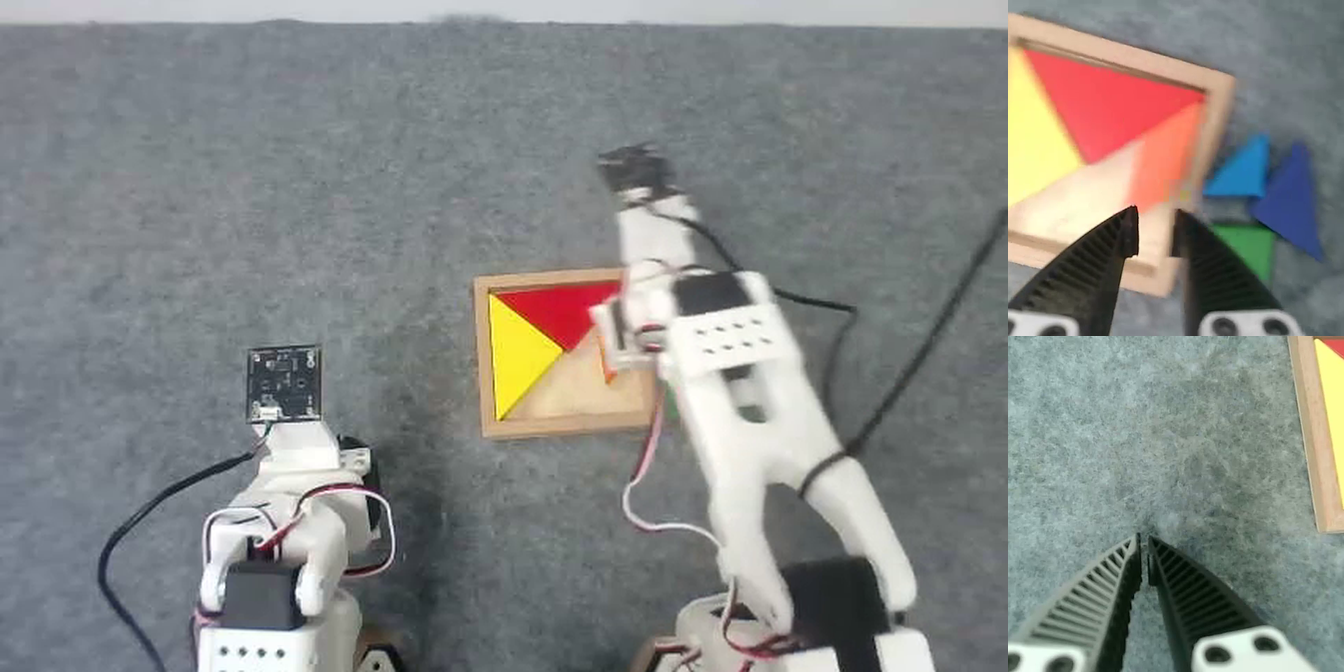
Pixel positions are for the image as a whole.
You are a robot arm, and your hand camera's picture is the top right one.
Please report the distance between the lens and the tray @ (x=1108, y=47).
About 0.153 metres.
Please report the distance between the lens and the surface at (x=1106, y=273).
About 0.091 metres.
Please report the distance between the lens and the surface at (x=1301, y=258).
About 0.181 metres.
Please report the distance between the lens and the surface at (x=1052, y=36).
About 0.151 metres.
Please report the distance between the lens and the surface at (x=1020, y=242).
About 0.159 metres.
